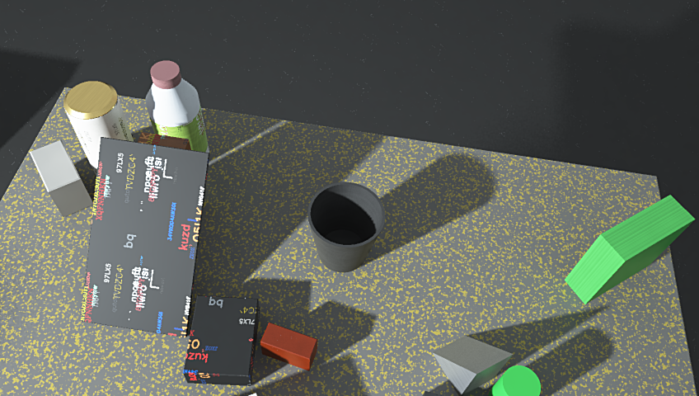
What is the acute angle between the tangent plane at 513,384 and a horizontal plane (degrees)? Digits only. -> 0
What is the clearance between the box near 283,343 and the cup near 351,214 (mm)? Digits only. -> 87
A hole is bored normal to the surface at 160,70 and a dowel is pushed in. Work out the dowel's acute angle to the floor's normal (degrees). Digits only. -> 0
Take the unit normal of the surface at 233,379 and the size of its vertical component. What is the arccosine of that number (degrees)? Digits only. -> 89
